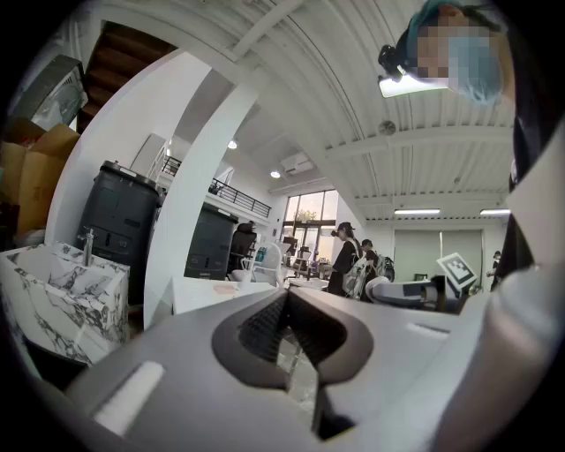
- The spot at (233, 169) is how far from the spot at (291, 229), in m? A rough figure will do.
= 4.22
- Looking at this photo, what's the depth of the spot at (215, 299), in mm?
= 584
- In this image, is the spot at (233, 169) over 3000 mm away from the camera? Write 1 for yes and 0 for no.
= 1
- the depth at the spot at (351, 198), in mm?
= 3197
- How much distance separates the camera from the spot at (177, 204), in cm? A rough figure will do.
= 61
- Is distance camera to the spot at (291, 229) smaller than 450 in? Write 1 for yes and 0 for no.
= 1
